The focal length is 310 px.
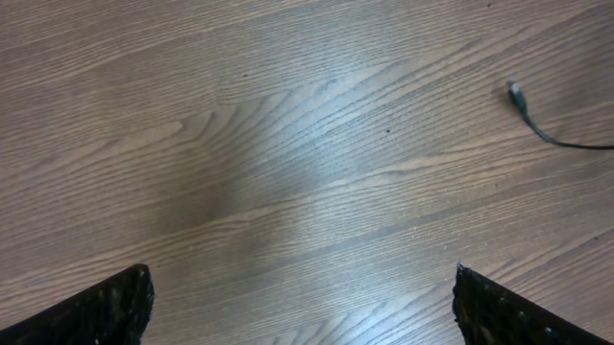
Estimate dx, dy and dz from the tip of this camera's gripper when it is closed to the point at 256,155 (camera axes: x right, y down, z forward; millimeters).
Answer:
(-60, -54, 274)

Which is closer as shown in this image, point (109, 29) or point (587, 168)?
point (109, 29)

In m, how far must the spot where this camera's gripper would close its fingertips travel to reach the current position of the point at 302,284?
0.31

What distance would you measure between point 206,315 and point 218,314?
0.045 feet

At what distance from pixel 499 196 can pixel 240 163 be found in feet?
1.08

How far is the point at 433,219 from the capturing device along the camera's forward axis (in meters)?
0.39

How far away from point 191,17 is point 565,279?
57.7cm

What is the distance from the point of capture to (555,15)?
1.270 ft

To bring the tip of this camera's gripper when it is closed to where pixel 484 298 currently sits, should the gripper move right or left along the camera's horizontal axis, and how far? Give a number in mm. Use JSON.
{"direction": "right", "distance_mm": 47}

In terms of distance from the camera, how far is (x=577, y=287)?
413mm

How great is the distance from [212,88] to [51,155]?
0.649 ft

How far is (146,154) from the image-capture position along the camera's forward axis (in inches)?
14.14

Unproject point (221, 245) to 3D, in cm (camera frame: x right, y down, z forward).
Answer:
(-10.4, 8.7, 37.2)

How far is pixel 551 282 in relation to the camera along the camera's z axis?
1.345 feet

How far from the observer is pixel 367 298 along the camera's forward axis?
39.1 centimetres

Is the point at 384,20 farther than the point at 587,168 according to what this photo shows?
No

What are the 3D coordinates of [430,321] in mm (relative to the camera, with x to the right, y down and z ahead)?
(157, 192, 400)

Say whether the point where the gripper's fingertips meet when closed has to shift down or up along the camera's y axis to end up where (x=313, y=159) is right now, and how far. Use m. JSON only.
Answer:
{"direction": "up", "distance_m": 0.050}

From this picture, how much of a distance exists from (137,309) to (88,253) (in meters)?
0.35

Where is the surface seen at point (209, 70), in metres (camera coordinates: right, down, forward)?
(-0.114, -0.118, 0.359)

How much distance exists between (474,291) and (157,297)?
0.38m

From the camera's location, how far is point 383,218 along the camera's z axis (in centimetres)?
38.6

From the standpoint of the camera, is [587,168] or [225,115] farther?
[587,168]

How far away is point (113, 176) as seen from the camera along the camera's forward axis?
358mm

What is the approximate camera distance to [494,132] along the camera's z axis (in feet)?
1.28
